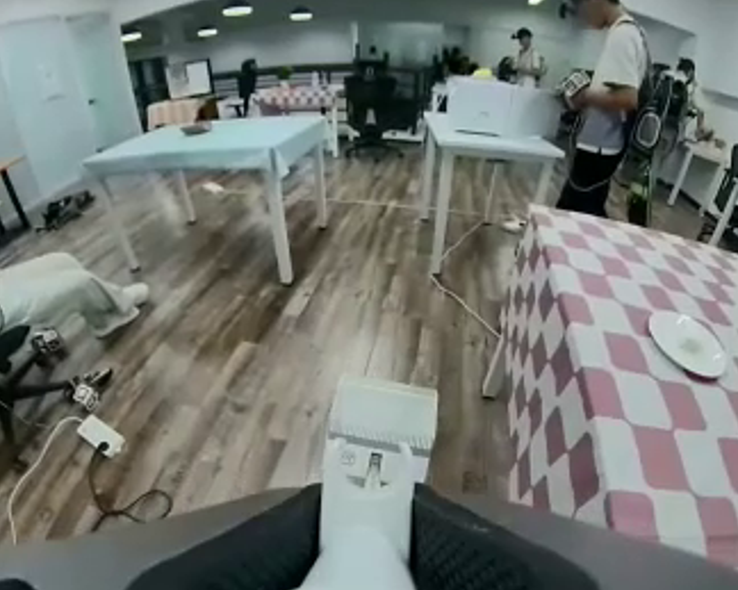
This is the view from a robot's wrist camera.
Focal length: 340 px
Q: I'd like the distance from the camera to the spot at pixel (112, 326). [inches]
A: The depth is 60.2 inches.
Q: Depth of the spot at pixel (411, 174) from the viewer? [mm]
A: The depth is 3365 millimetres.
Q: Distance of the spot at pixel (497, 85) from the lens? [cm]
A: Maybe 144.0 centimetres.
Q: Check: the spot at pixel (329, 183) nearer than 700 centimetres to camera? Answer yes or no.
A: Yes.
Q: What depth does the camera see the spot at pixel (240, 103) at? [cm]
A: Around 390.1 centimetres.
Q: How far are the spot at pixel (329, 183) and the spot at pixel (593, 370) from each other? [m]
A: I'd say 3.026 metres.
